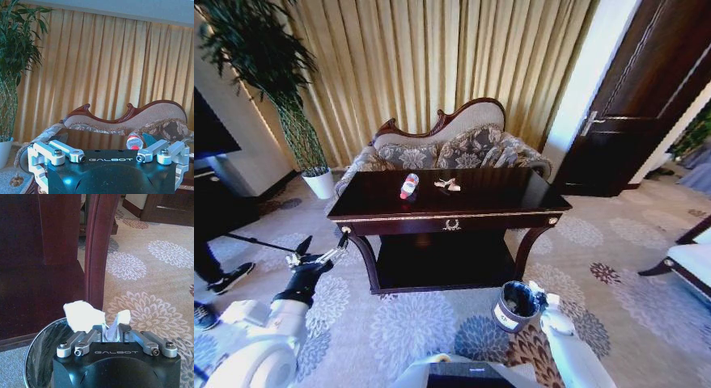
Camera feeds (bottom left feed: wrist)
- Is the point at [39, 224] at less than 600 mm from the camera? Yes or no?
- no
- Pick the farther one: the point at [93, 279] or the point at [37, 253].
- the point at [37, 253]
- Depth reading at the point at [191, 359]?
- 684 mm
